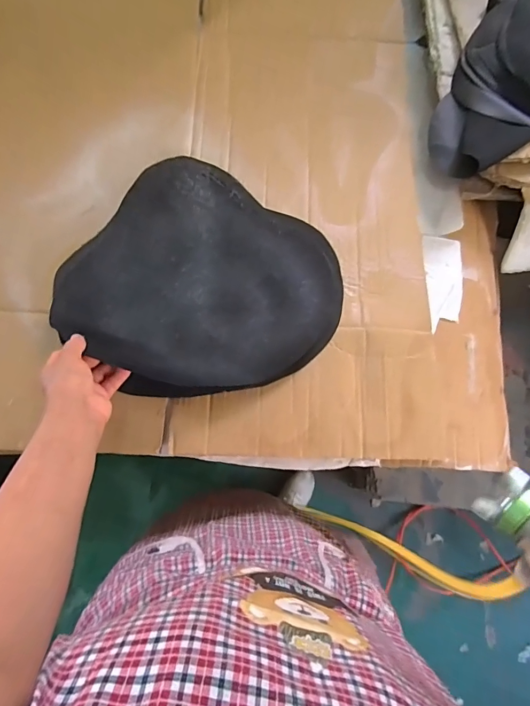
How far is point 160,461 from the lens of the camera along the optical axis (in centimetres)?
121.4

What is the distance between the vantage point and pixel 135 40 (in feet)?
2.28

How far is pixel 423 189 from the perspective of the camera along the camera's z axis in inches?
27.19

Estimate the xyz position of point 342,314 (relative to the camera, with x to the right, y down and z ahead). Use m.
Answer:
(0.113, -0.057, 0.607)

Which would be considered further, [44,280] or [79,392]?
[44,280]

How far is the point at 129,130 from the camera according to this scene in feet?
2.14

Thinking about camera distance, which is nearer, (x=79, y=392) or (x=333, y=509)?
(x=79, y=392)

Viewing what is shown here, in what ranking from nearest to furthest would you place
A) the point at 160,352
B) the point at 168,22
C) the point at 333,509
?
1. the point at 160,352
2. the point at 168,22
3. the point at 333,509

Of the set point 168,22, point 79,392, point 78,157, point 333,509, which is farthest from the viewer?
point 333,509

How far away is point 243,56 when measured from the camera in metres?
0.71

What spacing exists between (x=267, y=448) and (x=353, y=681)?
0.34 meters

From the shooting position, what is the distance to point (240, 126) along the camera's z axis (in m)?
0.68

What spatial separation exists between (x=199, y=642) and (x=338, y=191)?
62.6cm

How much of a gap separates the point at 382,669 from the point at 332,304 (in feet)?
1.45

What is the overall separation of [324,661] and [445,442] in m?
0.42

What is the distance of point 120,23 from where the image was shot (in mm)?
698

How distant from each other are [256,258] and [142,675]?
0.49m

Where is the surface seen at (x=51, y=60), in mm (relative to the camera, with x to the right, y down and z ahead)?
(-336, -461, 659)

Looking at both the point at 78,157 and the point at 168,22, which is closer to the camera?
the point at 78,157

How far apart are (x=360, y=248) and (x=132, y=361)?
0.37 meters

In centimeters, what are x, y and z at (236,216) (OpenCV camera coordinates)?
(-4.1, -20.0, 61.0)

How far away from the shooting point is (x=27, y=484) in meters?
0.35

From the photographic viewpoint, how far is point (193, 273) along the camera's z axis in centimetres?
58.3
